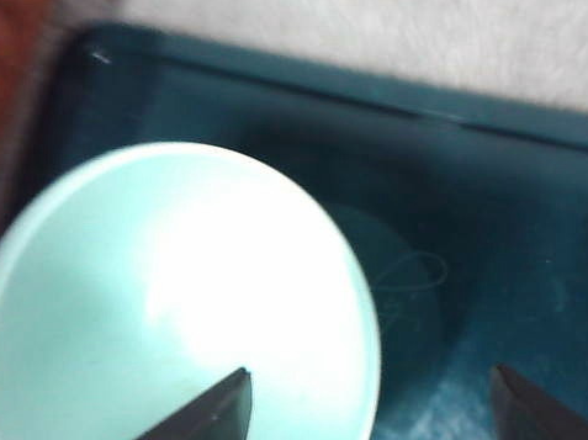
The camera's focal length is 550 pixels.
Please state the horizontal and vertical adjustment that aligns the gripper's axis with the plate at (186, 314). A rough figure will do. 0.07 m to the left; 0.02 m down.
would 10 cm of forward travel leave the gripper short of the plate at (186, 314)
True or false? False.
